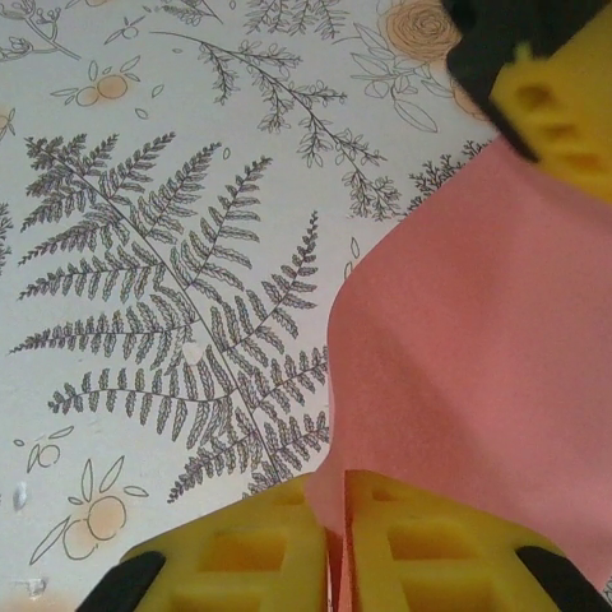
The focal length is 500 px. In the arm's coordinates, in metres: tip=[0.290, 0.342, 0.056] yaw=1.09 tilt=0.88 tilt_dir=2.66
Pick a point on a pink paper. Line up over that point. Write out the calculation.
Pink paper: pixel (534, 343)
Where the gripper would land: (337, 508)
Offset right in the picture ≈ 0.058 m
Offset up in the picture ≈ 0.044 m
Picture right, in the arm's axes = (cos(yaw), sin(yaw)) = (cos(1.09), sin(1.09)) = (0.462, 0.887)
Picture up, in the arm's axes = (-sin(yaw), cos(yaw)) = (-0.887, 0.462)
Move = offset right · picture right + offset up · picture up = 0.058 · (0.462, 0.887) + 0.044 · (-0.887, 0.462) = (-0.012, 0.072) m
Target = tip + move = (0.290, 0.342) + (-0.012, 0.072) = (0.278, 0.414) m
Distance to move = √((-0.012)² + 0.072²) = 0.073 m
Lined up already (within 0.02 m)? 0.073 ≥ 0.02, so no
